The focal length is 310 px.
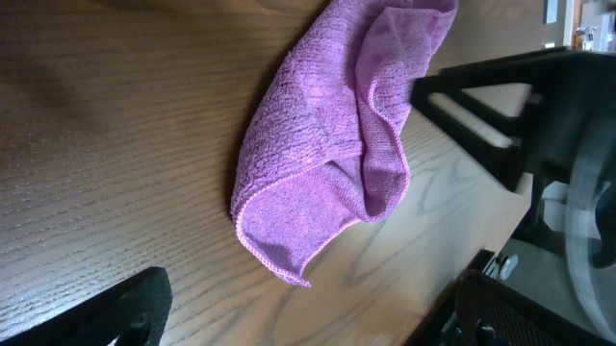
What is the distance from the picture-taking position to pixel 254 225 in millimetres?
206

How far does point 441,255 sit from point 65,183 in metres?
0.428

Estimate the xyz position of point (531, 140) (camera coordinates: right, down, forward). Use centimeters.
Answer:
(10.2, -1.5, 14.2)

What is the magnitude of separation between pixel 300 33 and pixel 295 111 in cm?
6.4

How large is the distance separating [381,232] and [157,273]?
0.258 metres

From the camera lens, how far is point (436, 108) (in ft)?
0.566

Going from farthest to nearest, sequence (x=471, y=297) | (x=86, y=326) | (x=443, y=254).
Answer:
(x=443, y=254) → (x=471, y=297) → (x=86, y=326)

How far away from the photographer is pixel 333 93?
22.8cm

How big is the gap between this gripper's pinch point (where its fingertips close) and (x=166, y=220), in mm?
105

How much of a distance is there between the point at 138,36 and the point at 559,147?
199 millimetres

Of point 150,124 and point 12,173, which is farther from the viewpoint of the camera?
point 150,124

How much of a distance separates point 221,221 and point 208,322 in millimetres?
63

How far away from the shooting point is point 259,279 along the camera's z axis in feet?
0.707

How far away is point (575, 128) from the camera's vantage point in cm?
13.2

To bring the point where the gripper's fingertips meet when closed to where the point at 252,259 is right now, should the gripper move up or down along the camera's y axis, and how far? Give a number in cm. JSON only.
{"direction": "down", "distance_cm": 2.4}

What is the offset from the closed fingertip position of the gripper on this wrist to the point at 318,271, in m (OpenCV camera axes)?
(0.007, 0.047, 0.162)

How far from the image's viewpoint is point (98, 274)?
14.7 cm

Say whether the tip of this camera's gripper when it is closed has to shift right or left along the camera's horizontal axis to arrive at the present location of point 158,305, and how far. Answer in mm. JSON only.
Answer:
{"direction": "left", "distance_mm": 43}

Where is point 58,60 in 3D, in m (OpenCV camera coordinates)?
(-0.105, -0.047, 0.128)

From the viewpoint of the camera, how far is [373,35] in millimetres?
236

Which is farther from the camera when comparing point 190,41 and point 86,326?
point 190,41

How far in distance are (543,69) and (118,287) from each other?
0.575 ft

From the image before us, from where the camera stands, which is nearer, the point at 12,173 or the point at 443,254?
the point at 12,173

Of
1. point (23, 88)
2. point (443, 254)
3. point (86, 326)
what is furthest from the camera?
point (443, 254)

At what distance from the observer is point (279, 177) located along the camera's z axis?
183 millimetres

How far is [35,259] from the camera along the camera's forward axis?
13.0 centimetres

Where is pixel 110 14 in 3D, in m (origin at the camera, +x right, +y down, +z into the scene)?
(-0.090, -0.071, 0.139)
